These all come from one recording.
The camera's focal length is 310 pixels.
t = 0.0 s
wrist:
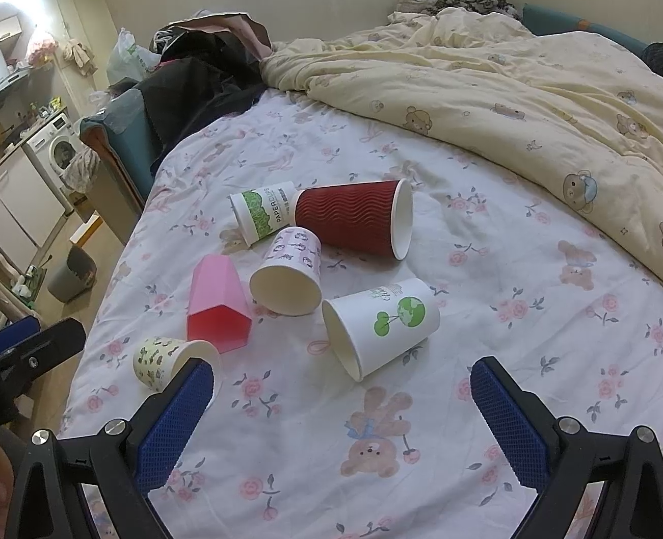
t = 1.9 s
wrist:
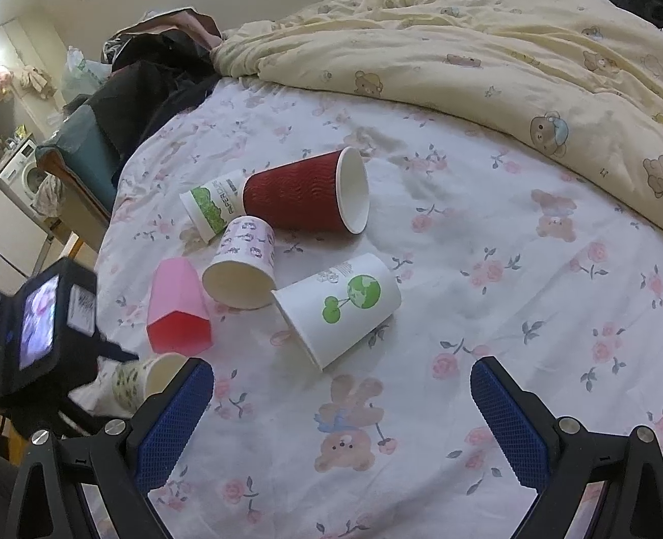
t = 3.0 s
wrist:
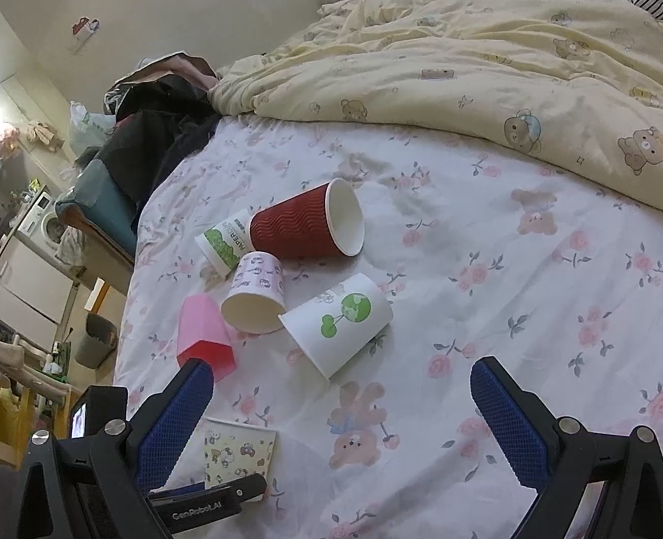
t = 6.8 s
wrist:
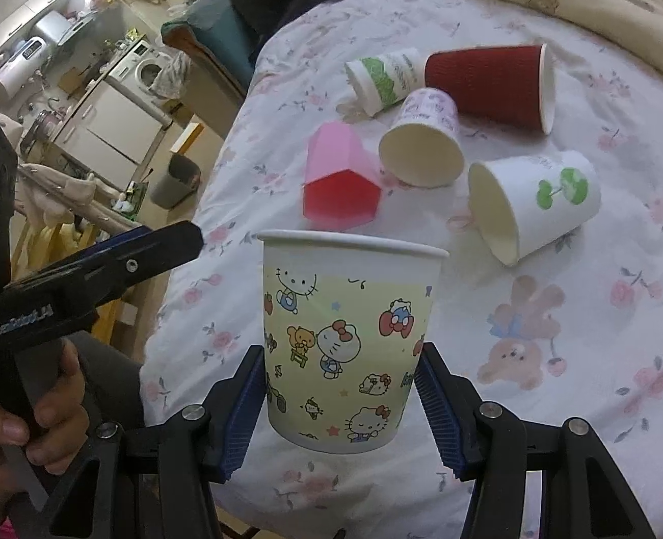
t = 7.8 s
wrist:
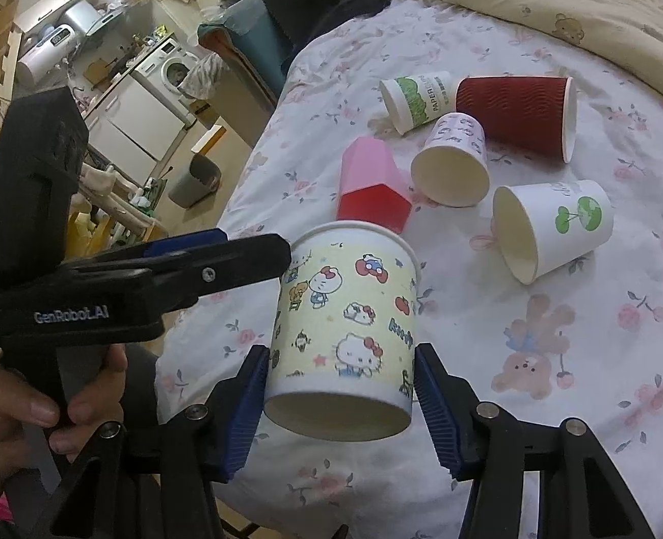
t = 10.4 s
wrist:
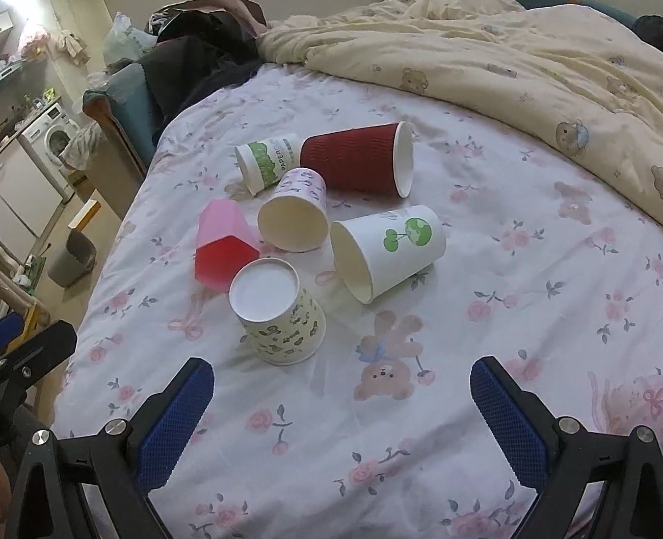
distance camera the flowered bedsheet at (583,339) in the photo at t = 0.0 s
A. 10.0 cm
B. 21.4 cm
B.
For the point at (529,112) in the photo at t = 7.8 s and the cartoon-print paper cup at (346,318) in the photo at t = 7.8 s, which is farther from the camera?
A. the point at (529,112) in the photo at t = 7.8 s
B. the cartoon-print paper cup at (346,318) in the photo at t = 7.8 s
A.
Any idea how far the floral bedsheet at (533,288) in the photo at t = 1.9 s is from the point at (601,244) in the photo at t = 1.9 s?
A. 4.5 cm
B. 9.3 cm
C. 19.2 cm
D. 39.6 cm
B.
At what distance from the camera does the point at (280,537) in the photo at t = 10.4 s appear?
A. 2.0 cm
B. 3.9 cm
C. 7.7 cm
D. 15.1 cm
D.
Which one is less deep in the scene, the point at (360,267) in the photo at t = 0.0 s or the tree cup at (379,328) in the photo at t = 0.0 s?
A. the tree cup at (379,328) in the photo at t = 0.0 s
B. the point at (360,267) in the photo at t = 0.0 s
A.
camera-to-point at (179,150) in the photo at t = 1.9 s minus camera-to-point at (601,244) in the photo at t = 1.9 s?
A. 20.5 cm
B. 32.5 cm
B.
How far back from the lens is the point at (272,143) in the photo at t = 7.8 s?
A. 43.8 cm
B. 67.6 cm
A.
